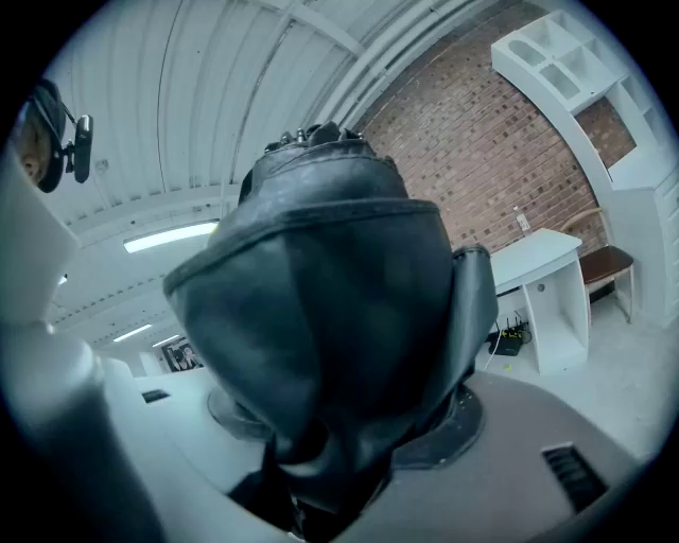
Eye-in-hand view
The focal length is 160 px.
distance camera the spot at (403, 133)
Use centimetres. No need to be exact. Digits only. 115
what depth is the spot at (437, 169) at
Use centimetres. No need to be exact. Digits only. 109
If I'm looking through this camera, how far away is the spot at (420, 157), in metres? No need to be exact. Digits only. 1.14
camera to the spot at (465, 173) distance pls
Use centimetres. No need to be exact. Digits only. 95
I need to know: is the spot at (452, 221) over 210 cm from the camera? No.
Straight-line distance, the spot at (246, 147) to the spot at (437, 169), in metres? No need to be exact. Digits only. 2.00
